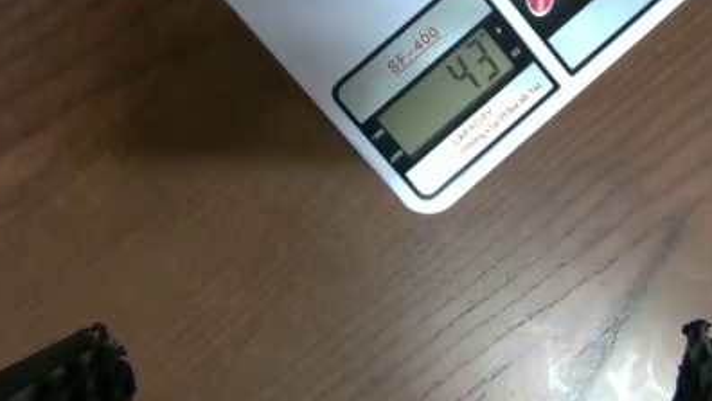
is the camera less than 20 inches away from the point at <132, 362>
Yep
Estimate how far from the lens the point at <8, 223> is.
9.6 inches
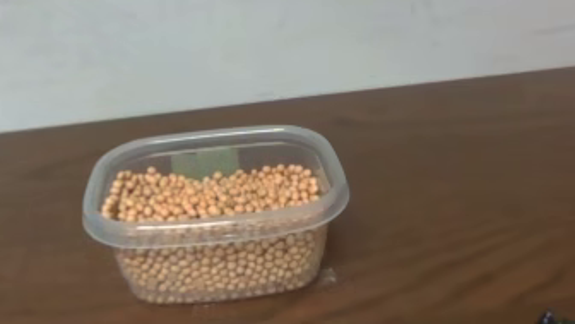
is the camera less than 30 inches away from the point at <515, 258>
Yep
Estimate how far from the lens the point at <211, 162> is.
15.7 inches
